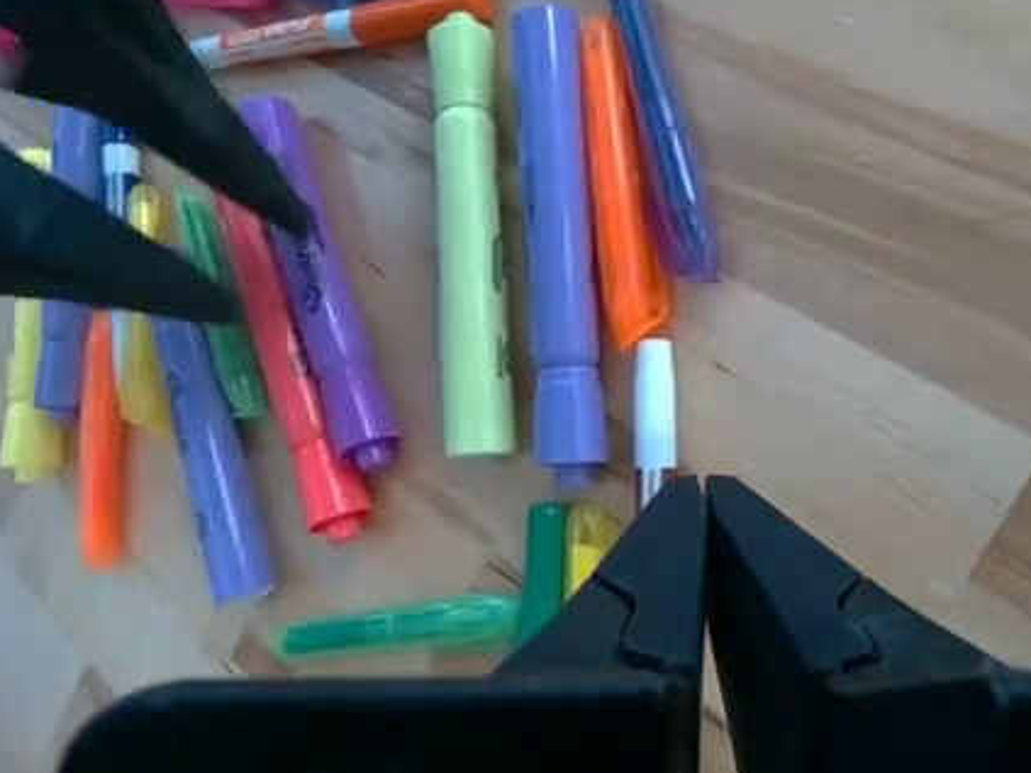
What does the green marker near (x=476, y=345) measure lengthwise in inches? Number only. 4.7
How wide must the gripper open to fit around the green marker near (x=476, y=345) in inches? Number only. 0.6
Tell me the distance from the camera to the green marker near (x=476, y=345). Give it in inches. Number only. 7.9
